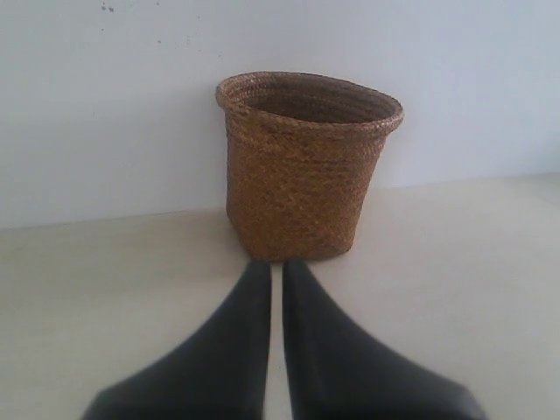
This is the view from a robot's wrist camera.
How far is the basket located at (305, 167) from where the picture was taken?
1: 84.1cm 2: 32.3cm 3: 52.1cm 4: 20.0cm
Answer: 3: 52.1cm
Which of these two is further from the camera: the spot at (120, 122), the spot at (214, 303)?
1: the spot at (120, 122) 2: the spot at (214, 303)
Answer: 1: the spot at (120, 122)
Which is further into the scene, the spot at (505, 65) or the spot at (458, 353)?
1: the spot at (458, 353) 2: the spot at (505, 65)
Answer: 2: the spot at (505, 65)
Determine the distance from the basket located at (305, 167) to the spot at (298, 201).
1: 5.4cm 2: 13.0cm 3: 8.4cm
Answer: 1: 5.4cm
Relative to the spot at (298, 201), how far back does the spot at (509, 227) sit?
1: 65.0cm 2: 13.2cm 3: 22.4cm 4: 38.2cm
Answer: 3: 22.4cm
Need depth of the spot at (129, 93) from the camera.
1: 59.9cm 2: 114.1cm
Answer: 1: 59.9cm
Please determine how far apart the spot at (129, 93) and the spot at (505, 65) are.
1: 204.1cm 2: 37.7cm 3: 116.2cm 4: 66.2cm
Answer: 4: 66.2cm
